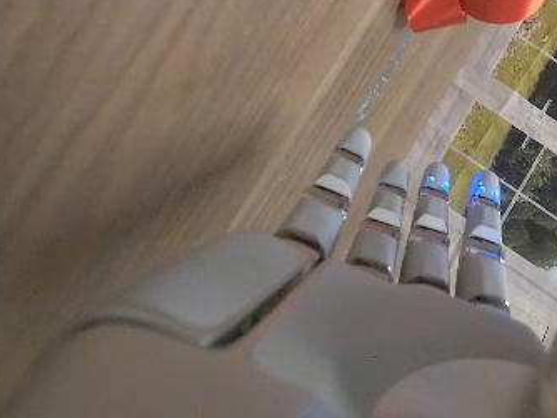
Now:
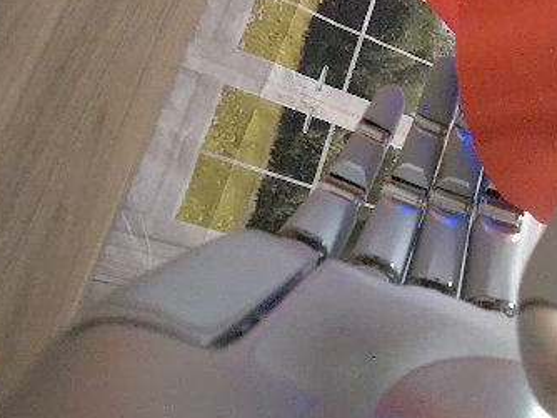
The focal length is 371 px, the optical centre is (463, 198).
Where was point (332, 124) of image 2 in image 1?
[544, 146]
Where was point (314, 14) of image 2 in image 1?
[551, 58]
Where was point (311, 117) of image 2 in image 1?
[530, 138]
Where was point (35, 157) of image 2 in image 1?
[391, 136]
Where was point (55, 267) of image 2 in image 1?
[366, 203]
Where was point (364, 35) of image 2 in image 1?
out of view
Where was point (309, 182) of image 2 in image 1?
[516, 187]
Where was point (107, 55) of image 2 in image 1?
[434, 77]
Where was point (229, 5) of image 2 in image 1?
[492, 43]
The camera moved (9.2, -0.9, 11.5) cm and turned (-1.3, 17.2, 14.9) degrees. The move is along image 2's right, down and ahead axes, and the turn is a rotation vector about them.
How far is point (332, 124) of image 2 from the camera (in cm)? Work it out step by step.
Match in image 1: (544, 146)
Lens distortion: small
Corrected for the turn = (544, 146) rotated by (1.3, -17.2, -14.9) degrees = (416, 134)
Parallax in x = 416 - 332 = 84 px
Pixels from centre = 416 - 463 = -47 px
Depth = (focal length × move right - pixels from centre × move ahead) / parallax = (371 × 9.2 - (-47) × 11.5) / 84 = (3413.2 - (-540.5)) / 84 = 3953.7 / 84 = 47.1 cm
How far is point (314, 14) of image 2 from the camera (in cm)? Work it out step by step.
Match in image 1: (551, 58)
Lens distortion: small, but non-square pixels can throw off triangulation
Depth ≈ 46.6 cm
